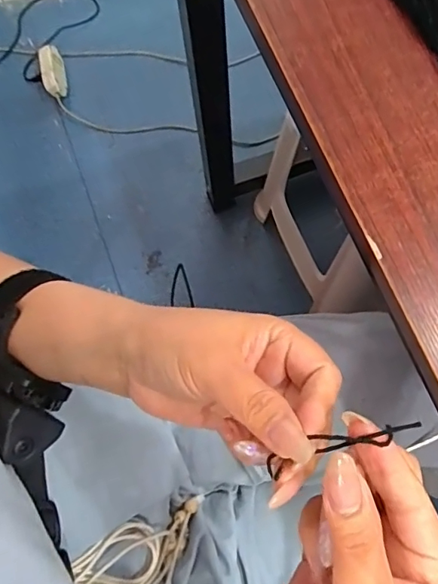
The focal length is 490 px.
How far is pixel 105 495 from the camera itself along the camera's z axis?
0.343 m

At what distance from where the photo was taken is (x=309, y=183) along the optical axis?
112.9cm

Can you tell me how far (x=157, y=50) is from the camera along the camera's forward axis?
1.289m

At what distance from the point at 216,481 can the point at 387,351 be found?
170 millimetres

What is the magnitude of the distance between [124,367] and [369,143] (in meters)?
0.201

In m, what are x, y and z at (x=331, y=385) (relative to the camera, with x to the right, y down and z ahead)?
(0.046, 0.037, 0.195)

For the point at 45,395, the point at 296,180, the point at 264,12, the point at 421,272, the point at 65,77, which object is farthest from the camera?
the point at 65,77

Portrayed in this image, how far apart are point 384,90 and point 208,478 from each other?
12.32 inches

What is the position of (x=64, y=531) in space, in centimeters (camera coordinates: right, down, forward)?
(-9.5, 15.1, 32.6)

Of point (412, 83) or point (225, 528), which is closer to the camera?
point (412, 83)

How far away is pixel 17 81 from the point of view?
1307 millimetres

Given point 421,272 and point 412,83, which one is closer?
point 421,272

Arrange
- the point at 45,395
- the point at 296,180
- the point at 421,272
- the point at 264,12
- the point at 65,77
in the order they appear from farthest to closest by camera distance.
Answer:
the point at 65,77, the point at 296,180, the point at 264,12, the point at 45,395, the point at 421,272

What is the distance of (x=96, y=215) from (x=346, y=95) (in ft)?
2.991

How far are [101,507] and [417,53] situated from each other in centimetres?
37.4

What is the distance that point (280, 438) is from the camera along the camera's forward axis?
177 mm

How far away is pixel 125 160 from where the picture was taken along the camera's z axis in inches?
47.01

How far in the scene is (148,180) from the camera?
1.164 metres

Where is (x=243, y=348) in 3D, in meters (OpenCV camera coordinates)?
(0.012, 0.025, 0.217)

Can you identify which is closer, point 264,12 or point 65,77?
point 264,12

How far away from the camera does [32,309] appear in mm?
277

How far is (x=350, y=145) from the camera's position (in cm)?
30.4

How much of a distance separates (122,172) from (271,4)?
2.853 feet
